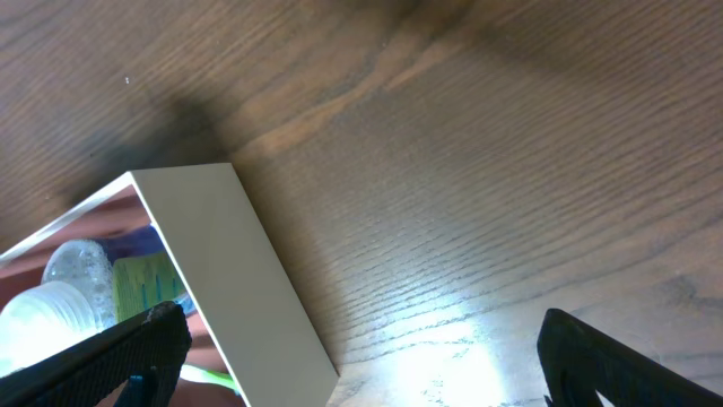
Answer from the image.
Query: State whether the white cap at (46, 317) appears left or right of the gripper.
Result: left
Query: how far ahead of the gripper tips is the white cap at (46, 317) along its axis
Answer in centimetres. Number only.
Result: 6.7
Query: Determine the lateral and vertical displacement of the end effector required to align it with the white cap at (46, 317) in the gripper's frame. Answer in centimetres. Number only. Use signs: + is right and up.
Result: [-15.5, -5.6]
